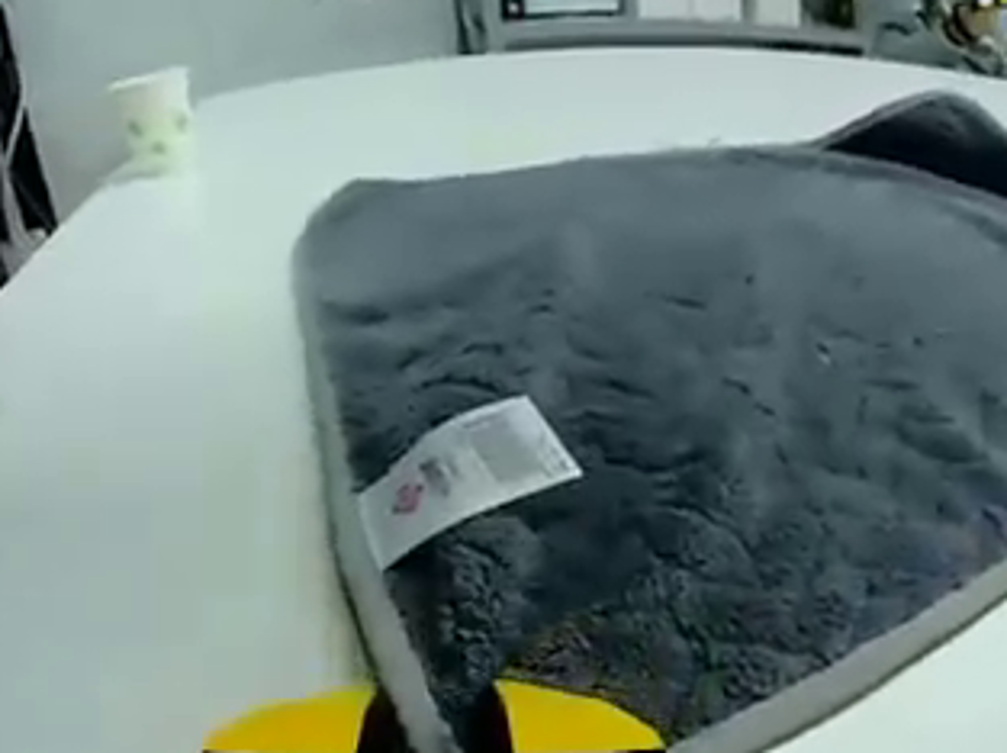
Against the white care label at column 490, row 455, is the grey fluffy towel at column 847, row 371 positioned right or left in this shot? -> right
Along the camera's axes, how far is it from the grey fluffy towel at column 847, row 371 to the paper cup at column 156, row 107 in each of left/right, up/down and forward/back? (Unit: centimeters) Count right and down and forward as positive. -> -35.3, -22.1, 29.5
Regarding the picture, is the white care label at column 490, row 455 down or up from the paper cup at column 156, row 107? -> down
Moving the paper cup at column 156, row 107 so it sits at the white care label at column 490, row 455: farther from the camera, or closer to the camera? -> closer
